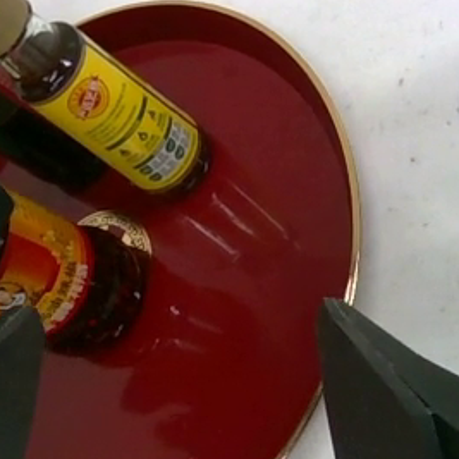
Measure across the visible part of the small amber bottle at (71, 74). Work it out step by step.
Real span: about 3.5 cm
Edges: (42, 113), (94, 45)
Span in the image = sqrt((94 - 42)^2 + (113 - 45)^2) = 86 px
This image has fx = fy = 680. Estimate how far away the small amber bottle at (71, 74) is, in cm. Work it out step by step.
Depth = focal length * real span / span in the image = 680 * 3.5 / 86 = 27.7 cm
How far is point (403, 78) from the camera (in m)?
0.31
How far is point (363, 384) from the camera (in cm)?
10.7
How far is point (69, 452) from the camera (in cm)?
33.1
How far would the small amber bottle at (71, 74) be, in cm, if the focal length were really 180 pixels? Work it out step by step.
Depth = focal length * real span / span in the image = 180 * 3.5 / 86 = 7.3 cm
